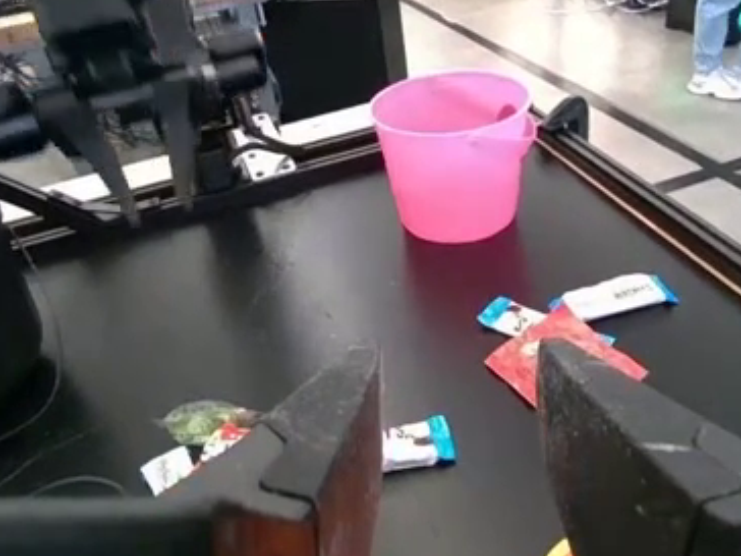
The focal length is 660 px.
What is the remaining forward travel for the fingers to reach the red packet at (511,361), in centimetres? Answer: 32 cm
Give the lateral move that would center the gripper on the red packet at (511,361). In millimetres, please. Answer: 71 mm to the right
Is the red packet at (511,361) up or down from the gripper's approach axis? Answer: down
